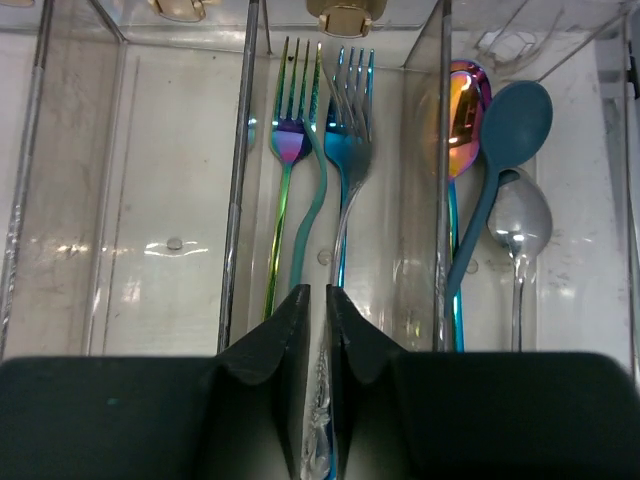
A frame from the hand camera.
<question>What is the depth value of the silver fork @ (350, 90), in cm? Digits only.</question>
<answer>21.2</answer>
<question>What is the depth value of the iridescent fork @ (289, 135), in cm? Digits only.</question>
<answer>20.7</answer>
<question>What is the depth value of the surface at (317, 278), in cm? Digits only.</question>
<answer>20.6</answer>
<question>What is the depth value of the surface at (379, 250), in cm? Digits only.</question>
<answer>21.0</answer>
<question>What is the depth value of the surface at (597, 236), in cm? Digits only.</question>
<answer>21.9</answer>
<question>What is the depth value of the surface at (303, 85), in cm? Digits only.</question>
<answer>21.2</answer>
<question>What is the depth value of the surface at (39, 90), in cm? Digits only.</question>
<answer>14.6</answer>
